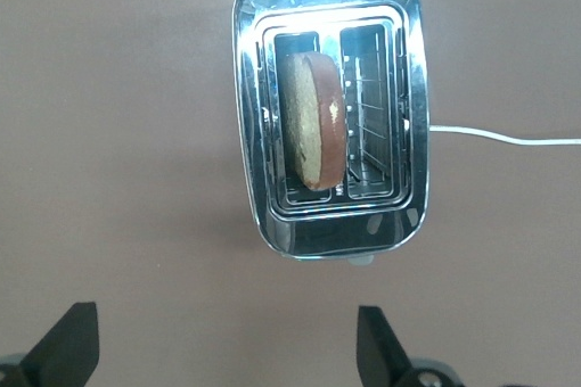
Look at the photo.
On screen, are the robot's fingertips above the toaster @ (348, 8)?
No.

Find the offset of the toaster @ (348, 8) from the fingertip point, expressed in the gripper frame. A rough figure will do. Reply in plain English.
Using the gripper's own axes, the move from the fingertips to the toaster is 80 millimetres right, 153 millimetres up and 197 millimetres forward.

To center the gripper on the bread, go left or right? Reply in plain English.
In this image, the bread sits on the gripper's right.

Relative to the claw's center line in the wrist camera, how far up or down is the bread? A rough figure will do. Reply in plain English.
According to the wrist camera, the bread sits relative to the claw's center line at 91 millimetres up.

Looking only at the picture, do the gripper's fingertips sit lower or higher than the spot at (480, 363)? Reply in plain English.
The gripper's fingertips are higher in the picture.

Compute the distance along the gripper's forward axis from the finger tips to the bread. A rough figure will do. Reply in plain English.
Moving straight along its axis, the tool tip reaches the level of the bread after 160 millimetres.

